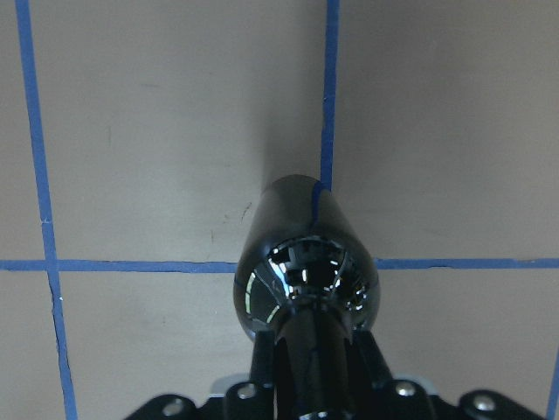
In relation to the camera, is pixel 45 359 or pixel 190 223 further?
pixel 45 359

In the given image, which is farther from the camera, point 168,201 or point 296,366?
point 168,201

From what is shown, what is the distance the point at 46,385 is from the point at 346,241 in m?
0.355

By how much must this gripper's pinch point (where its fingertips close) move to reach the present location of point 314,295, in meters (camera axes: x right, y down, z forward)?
(0.001, -0.023, 0.007)

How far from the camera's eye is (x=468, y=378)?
401 mm

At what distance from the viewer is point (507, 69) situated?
0.333m

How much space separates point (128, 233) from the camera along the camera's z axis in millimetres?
352

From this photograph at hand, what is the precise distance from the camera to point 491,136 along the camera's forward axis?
0.345 m

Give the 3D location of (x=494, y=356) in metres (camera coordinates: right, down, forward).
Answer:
(0.208, 0.145, 0.396)

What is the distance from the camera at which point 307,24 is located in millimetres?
318

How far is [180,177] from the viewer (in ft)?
1.123

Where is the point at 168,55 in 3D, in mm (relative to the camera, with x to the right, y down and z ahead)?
(-91, -121, 319)

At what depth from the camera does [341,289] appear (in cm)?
17.3

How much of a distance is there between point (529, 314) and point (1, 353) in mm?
501

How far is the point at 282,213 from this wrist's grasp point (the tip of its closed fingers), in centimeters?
8.5

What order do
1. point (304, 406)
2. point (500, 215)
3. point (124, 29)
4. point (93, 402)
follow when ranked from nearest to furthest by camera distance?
point (304, 406)
point (124, 29)
point (500, 215)
point (93, 402)

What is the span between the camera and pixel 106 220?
13.72 inches

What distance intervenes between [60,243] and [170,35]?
200 millimetres

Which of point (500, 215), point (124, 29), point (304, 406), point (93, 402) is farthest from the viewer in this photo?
point (93, 402)

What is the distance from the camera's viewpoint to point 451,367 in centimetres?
39.7

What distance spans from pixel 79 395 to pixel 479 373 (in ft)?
1.287

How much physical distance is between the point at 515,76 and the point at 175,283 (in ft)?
1.119

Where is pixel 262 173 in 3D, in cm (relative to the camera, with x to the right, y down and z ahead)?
(-1.8, -3.0, 34.4)

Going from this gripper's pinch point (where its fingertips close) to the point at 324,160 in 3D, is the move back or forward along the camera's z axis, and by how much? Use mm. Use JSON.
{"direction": "forward", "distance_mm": 184}

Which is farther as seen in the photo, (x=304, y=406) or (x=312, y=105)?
(x=312, y=105)

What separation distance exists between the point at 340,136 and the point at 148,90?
16.1 cm

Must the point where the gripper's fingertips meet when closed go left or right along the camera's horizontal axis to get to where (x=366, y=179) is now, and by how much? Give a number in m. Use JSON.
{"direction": "right", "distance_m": 0.060}
